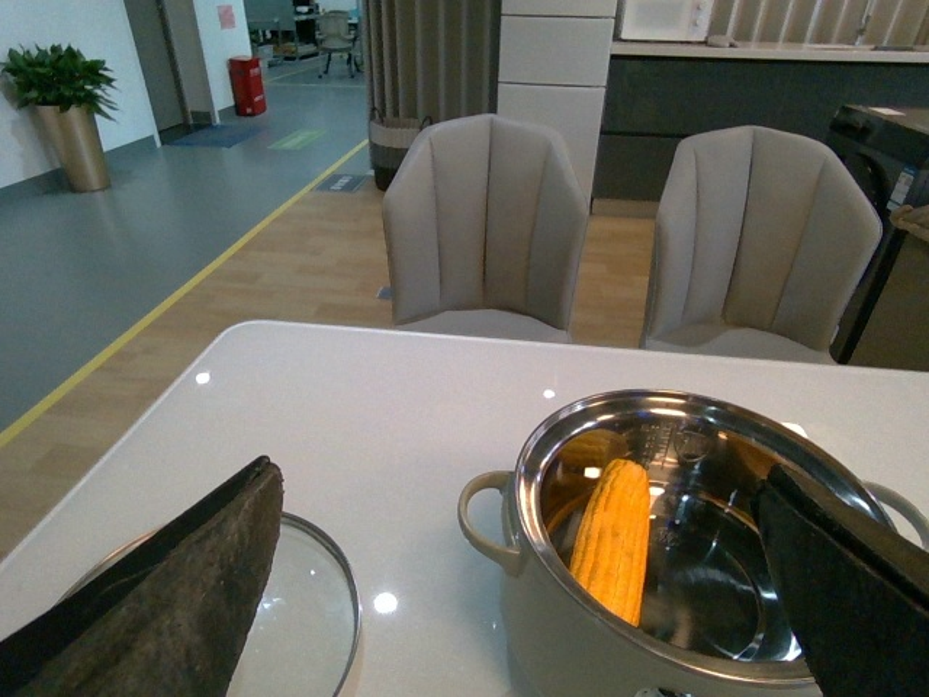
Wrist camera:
Prompt: Teleop here — fingers closer to the corn located at (x=611, y=545) or the pot located at (x=711, y=638)?
Response: the corn

